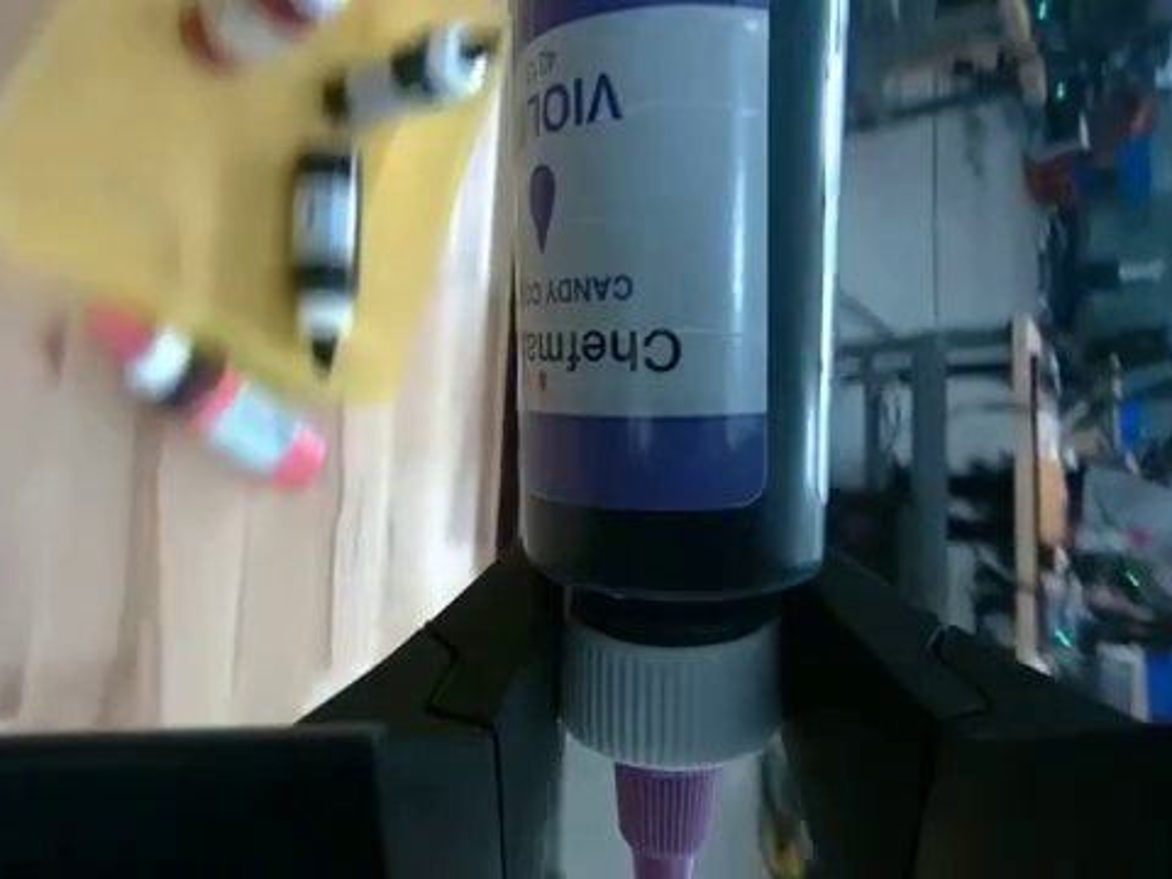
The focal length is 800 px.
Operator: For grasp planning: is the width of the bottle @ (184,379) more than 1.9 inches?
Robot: No.
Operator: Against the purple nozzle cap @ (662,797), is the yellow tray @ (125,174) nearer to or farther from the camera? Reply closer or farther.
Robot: farther
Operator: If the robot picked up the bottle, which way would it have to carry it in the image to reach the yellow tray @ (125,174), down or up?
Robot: up
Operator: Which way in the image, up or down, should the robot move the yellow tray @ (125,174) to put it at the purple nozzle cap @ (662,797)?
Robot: down
